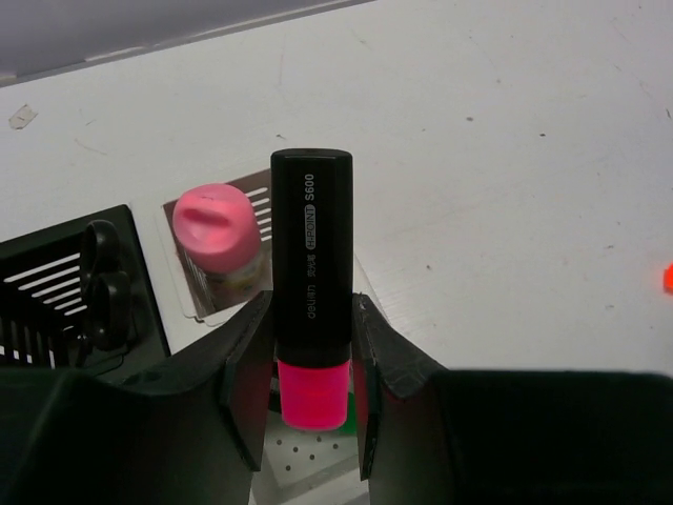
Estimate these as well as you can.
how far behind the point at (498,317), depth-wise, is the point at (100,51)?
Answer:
13.1 cm
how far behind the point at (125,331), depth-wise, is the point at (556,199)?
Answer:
20.9 cm
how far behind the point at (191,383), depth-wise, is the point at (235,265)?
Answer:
15.4 cm
